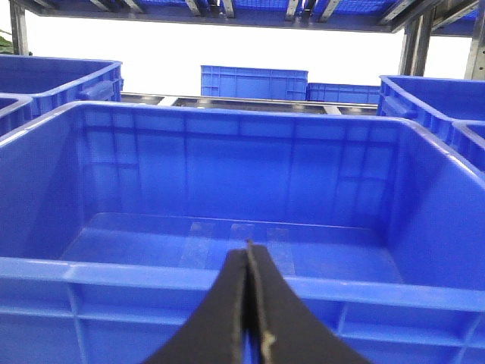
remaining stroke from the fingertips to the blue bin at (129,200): 14.8in
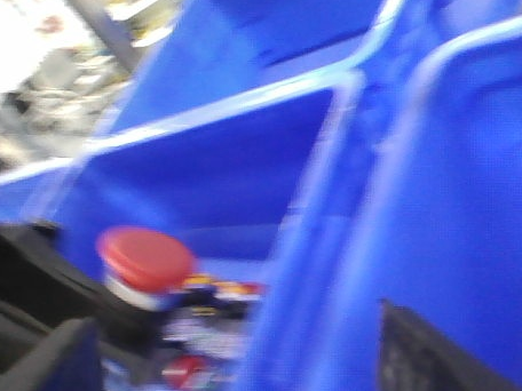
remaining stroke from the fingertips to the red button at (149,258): 3.4in
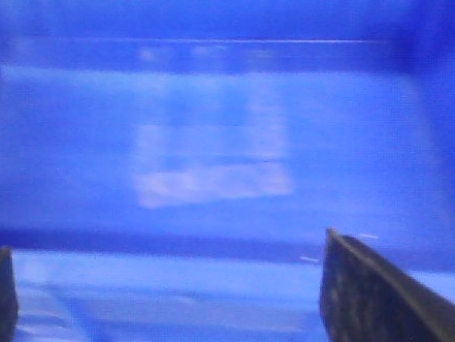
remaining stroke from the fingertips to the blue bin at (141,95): 14.8in
